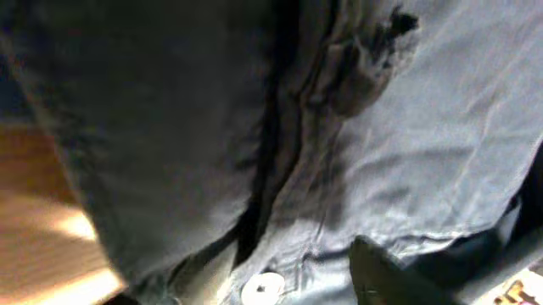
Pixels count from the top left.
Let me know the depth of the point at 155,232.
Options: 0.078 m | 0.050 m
0.078 m
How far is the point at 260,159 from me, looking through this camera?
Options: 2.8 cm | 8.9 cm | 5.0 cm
8.9 cm
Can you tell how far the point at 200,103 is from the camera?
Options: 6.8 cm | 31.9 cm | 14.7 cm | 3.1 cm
6.8 cm
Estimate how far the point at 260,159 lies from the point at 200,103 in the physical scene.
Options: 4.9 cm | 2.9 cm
2.9 cm
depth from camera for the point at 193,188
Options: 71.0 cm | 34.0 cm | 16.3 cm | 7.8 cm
7.8 cm
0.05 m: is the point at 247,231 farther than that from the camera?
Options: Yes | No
Yes
